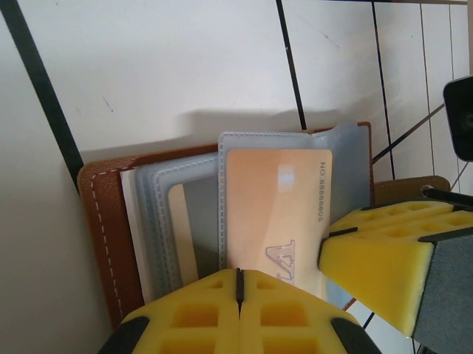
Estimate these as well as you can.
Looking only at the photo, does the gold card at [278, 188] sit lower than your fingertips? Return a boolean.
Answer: false
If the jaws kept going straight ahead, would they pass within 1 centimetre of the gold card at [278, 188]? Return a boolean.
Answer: false
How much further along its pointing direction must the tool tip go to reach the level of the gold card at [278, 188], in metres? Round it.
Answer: approx. 0.02 metres
